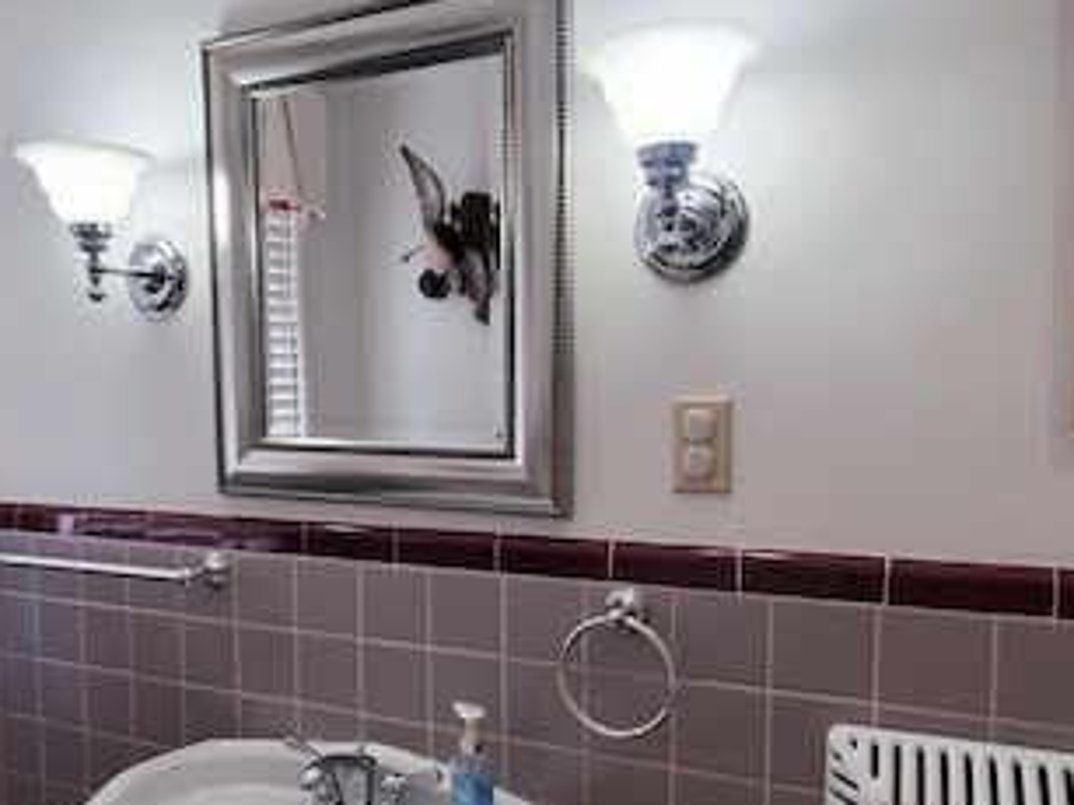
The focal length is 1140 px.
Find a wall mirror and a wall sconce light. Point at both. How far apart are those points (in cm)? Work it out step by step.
Wall mirror: pixel (393, 250), depth: about 150.0 cm
Wall sconce light: pixel (673, 134), depth: about 122.5 cm
Gap in the image plane: about 32.6 cm
Depth gap = 150.0 - 122.5 = 27.5 cm
Straight-line distance = sqrt(gap in the image plane^2 + depth gap^2) = sqrt(32.6^2 + 27.5^2) = 42.6 cm
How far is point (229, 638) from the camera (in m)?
1.658
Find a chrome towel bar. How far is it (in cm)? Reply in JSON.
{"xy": [173, 575], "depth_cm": 165.2}
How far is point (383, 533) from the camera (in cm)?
153.4
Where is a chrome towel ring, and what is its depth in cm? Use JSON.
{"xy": [624, 624], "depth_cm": 137.1}
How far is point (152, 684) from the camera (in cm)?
172.4
